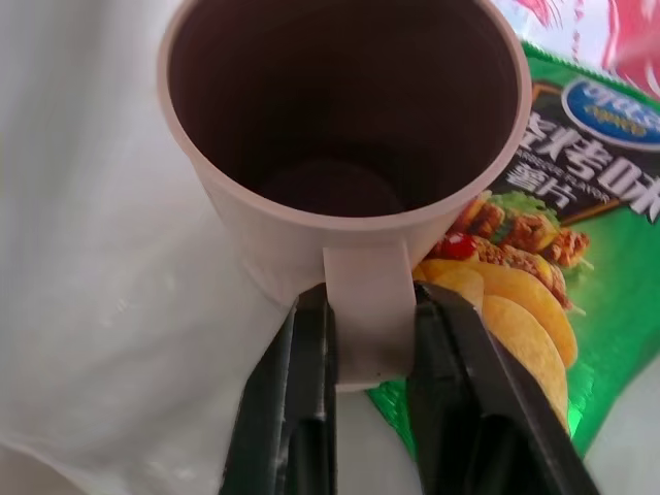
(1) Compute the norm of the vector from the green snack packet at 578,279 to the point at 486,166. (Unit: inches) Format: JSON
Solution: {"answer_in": 3.5}
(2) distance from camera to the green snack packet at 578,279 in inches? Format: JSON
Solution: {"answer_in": 5.7}
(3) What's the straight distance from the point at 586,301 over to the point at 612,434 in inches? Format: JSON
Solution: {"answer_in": 1.7}
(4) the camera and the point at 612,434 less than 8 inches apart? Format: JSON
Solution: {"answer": true}
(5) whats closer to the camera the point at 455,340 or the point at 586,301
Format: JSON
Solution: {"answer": "point at 455,340"}
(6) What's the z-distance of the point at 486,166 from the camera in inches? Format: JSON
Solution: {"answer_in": 3.4}
